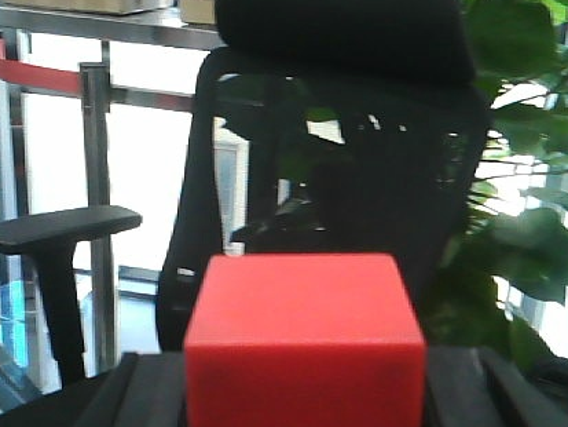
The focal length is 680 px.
**distance camera the magnetic block @ column 306, row 383
In centimeters, please. Return JSON.**
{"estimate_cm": 8.9}

**distance camera the surface at column 226, row 232
In centimeters, please. Return JSON.**
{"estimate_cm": 102.8}

**distance camera the surface at column 449, row 396
In centimeters, please. Return JSON.**
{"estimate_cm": 10.6}

**distance camera the surface at column 215, row 353
In centimeters, please. Return JSON.**
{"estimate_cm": 8.7}

**distance camera the surface at column 330, row 116
In centimeters, please. Return JSON.**
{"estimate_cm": 93.8}

